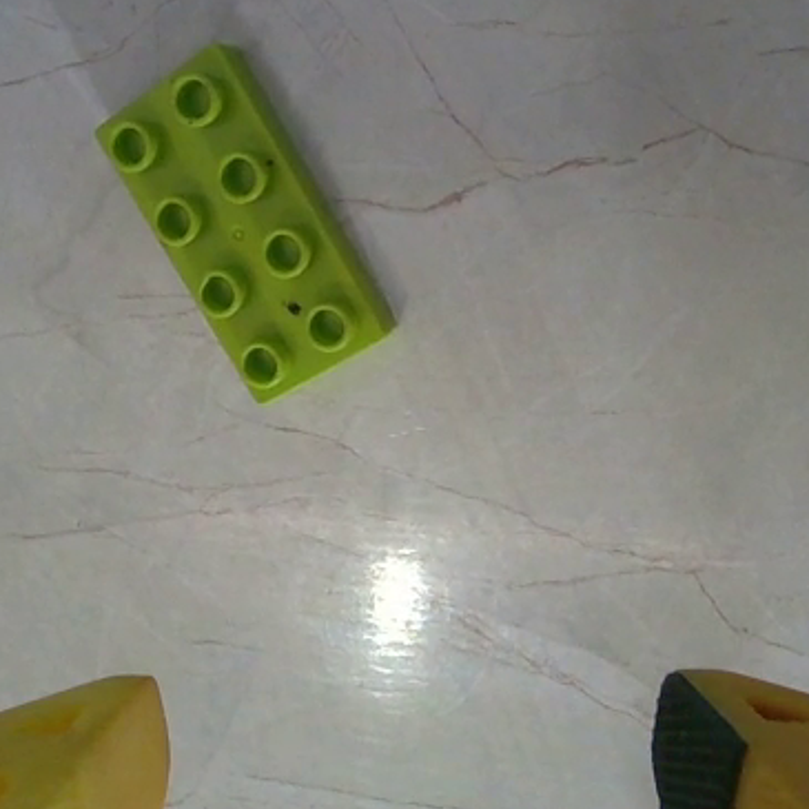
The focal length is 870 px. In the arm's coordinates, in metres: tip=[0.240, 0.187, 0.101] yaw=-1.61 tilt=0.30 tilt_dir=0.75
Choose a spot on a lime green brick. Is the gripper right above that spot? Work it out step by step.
Lime green brick: at (244, 222)
Going straight down, the gripper lands at: (504, 457)
Error right in the picture ≈ -0.049 m
Error up in the picture ≈ 0.048 m
Picture right, in the arm's axes = (cos(yaw), sin(yaw)) = (cos(-1.61), sin(-1.61)) = (-0.039, -0.999)
Picture up, in the arm's axes = (-sin(yaw), cos(yaw)) = (0.999, -0.039)
Move = error right × picture right + error up × picture up = -0.049 × (-0.039, -0.999) + 0.048 × (0.999, -0.039) = (0.050, 0.047) m
Goal = tip + move = (0.240, 0.187) + (0.050, 0.047) = (0.290, 0.234) m
Length of the move = √(0.050² + 0.047²) = 0.069 m
Lined up (within 0.02 m)? 0.069 ≥ 0.02, so no
